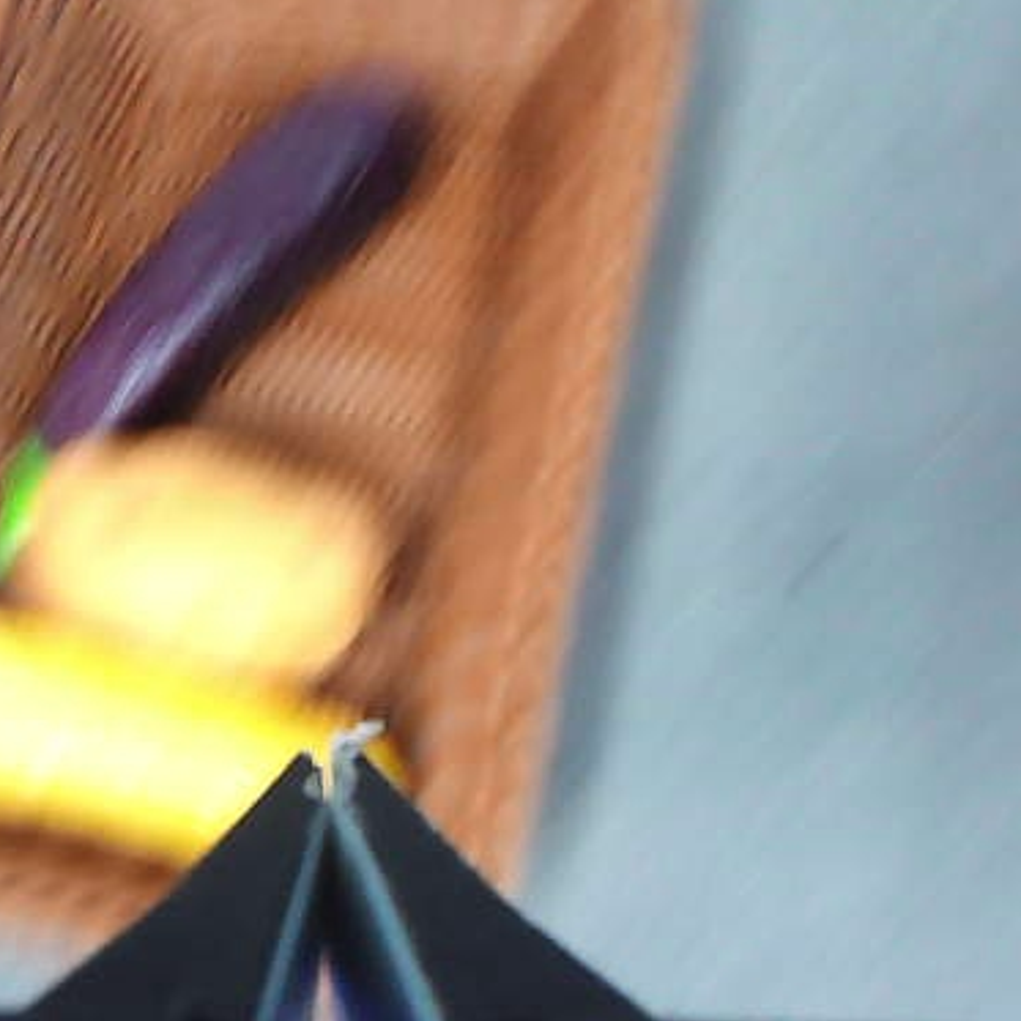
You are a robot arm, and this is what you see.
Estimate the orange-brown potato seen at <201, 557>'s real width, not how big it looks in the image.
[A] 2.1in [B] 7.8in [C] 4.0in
A

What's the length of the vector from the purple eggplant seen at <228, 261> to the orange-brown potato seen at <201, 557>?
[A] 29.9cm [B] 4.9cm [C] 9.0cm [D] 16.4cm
C

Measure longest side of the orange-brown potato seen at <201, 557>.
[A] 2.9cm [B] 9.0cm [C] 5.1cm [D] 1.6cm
B

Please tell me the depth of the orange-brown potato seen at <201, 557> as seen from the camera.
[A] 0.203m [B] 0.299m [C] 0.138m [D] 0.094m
B

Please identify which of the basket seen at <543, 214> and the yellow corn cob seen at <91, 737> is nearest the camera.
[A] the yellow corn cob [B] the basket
A

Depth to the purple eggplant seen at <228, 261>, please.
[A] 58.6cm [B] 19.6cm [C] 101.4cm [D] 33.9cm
D

